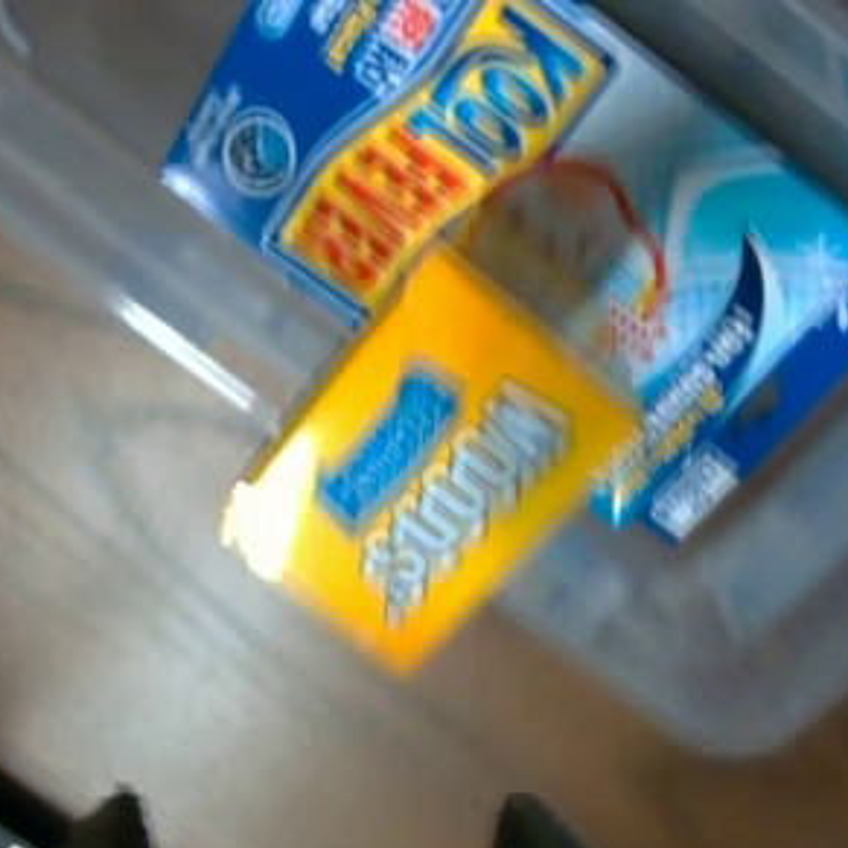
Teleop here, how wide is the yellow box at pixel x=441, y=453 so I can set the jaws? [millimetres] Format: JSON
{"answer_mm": 54}
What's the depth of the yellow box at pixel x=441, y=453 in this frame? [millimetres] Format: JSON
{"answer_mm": 137}
